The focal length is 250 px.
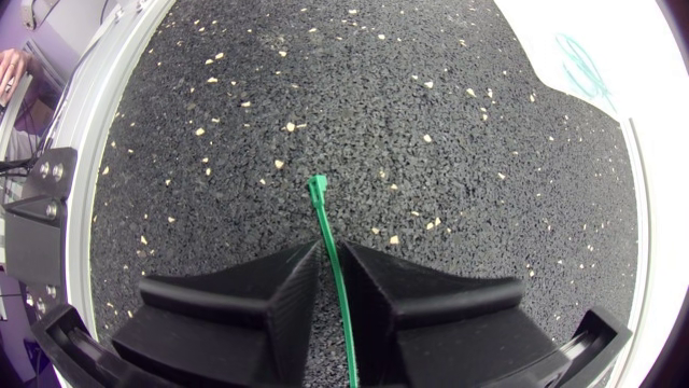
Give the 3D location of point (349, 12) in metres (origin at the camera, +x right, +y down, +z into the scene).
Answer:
(0.012, -0.131, 0.157)

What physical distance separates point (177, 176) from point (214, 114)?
0.044 meters

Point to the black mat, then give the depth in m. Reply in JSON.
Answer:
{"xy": [322, 97], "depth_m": 0.136}

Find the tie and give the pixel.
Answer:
(322, 220)

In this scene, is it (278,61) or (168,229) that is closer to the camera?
(168,229)

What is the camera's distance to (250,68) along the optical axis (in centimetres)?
14.2

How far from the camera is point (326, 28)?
15.1 cm

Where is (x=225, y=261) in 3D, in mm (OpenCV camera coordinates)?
(-56, 41, 113)

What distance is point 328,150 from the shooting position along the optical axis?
12.8 centimetres

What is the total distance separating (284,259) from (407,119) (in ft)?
0.339

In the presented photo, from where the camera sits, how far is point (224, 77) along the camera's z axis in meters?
0.140

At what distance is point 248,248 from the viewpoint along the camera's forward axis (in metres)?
0.115

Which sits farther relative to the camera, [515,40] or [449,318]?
[515,40]

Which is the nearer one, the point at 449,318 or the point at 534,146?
the point at 449,318

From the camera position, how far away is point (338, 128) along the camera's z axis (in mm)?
131

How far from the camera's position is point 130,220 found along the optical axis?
0.380 ft

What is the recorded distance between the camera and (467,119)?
0.442ft

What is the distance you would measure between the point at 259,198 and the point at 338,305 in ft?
0.218

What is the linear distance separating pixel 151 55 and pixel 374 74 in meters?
0.193
